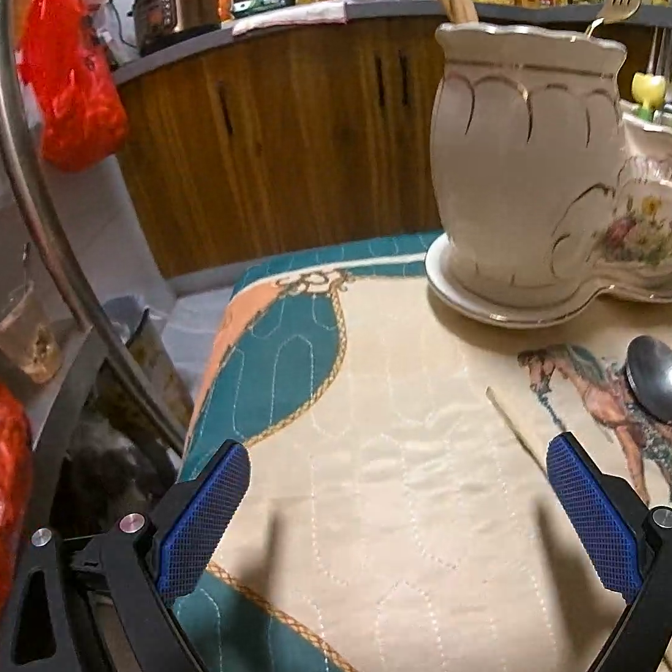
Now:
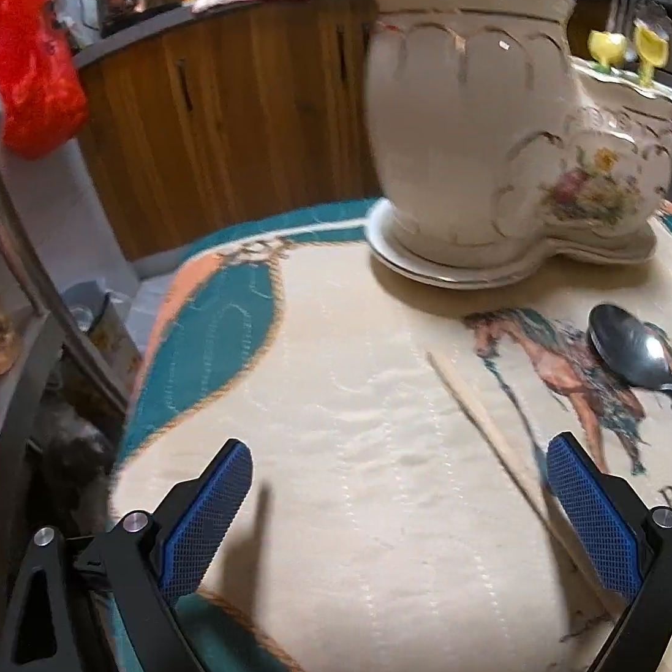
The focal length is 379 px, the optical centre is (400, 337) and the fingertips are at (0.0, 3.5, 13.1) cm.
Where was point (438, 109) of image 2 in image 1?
[505, 161]
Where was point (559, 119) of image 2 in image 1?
[612, 170]
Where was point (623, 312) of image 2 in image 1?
[664, 349]
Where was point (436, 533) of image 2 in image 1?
[493, 556]
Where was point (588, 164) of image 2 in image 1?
[636, 211]
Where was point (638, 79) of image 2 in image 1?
out of view
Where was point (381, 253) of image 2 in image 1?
[441, 291]
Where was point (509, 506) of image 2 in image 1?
[561, 532]
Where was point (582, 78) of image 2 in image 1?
[631, 127]
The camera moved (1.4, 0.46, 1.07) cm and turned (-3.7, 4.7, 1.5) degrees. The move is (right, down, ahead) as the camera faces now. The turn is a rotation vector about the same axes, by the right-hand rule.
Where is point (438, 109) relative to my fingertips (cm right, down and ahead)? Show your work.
Match in image 1: (505, 161)
Lens distortion: too large to triangulate
Depth by eye ≈ 11.7 cm
Right of the camera ≈ 1.3 cm
Down from the camera ≈ -8.1 cm
Offset = (right, down, depth) - fingertips = (1.3, -8.1, 11.7) - (0.0, 3.5, 13.1) = (1.3, -11.6, -1.4) cm
Would closing now pinch that exact spot? no
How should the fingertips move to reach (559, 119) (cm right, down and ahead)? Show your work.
Match in image 1: (612, 170)
Lens distortion: too large to triangulate
Depth by eye ≈ 12.0 cm
Right of the camera ≈ 6.2 cm
Down from the camera ≈ -8.5 cm
Offset = (right, down, depth) - fingertips = (6.2, -8.5, 12.0) - (0.0, 3.5, 13.1) = (6.2, -12.0, -1.1) cm
Would closing now pinch that exact spot? no
